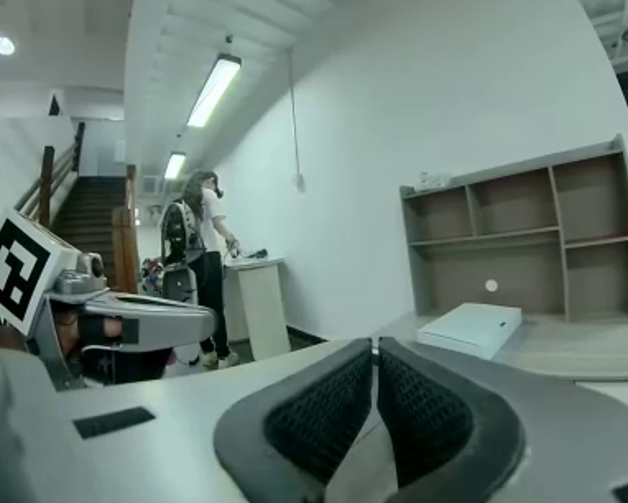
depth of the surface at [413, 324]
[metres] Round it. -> 0.99 m
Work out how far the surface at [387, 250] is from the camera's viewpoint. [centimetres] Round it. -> 133 cm
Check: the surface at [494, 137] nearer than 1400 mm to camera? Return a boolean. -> true
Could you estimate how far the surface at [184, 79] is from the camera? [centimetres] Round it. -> 217 cm
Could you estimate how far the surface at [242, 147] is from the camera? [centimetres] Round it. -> 282 cm
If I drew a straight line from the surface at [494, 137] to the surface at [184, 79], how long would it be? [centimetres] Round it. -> 284 cm
